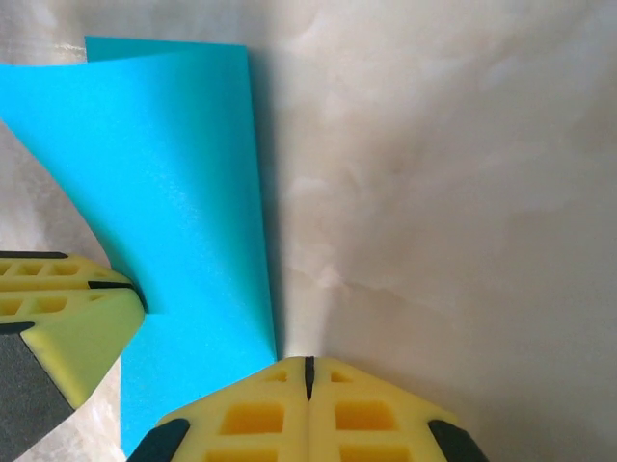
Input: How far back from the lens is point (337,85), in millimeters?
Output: 75 mm
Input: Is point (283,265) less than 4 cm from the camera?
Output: No
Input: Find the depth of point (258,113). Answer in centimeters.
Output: 8.9 cm
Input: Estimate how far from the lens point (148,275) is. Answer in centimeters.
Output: 13.1 cm
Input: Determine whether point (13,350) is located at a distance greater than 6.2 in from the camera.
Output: No
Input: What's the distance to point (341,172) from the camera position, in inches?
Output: 3.1 in
